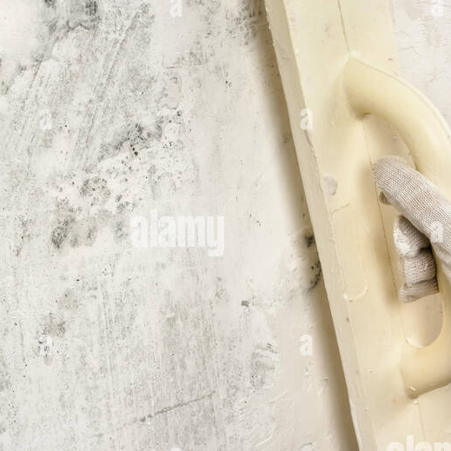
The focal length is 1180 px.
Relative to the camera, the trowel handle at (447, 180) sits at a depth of 75 cm.
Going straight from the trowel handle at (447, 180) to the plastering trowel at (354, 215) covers 7 cm.
